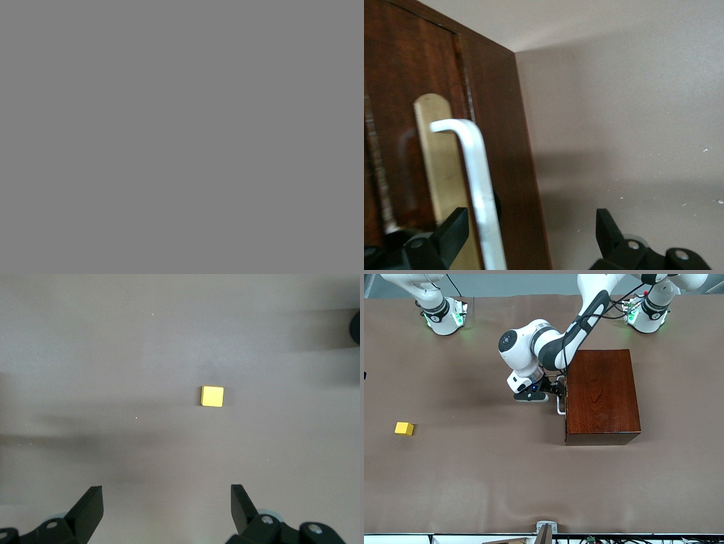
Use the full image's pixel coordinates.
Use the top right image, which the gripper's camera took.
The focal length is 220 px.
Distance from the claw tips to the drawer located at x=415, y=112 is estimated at 111 millimetres.
